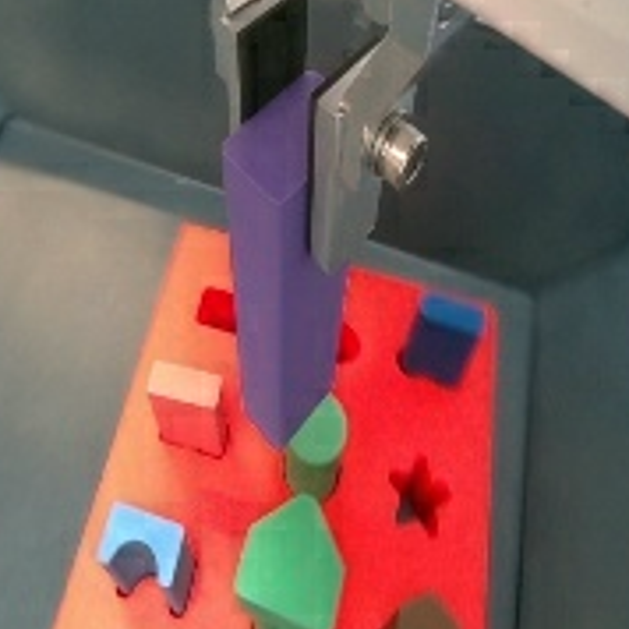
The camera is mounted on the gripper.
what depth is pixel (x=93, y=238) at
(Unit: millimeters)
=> 455 mm
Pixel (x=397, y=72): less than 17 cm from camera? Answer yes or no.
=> yes
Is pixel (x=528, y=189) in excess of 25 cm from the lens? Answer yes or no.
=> yes
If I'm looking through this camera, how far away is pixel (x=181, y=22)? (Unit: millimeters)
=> 416 mm
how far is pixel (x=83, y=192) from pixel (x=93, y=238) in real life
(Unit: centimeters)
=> 4.2 cm
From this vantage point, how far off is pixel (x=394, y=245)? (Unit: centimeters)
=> 47.4 cm
